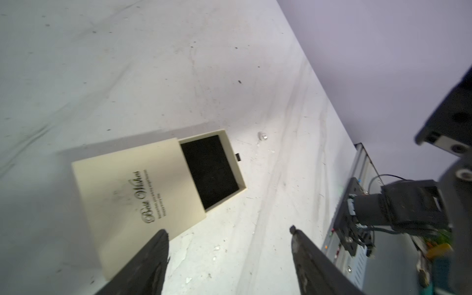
TCP advance needed to reach the box at (150, 187) - 4.7 centimeters.
the box at (150, 187) side relative to gripper (left/right) - Left.
